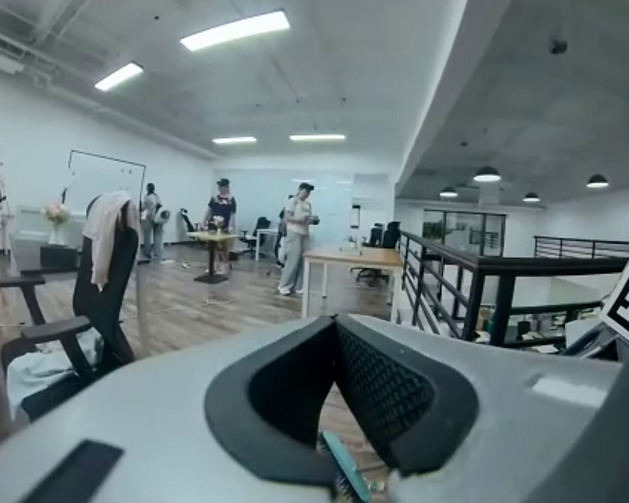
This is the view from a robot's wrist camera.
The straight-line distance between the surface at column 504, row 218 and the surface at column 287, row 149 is 7.34 m.
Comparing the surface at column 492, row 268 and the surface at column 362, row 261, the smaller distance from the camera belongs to the surface at column 492, row 268.
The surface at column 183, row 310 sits 2.39 m from the camera.
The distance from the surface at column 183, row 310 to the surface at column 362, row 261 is 2.00 m.
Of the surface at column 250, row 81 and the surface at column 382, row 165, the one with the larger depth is the surface at column 382, row 165.
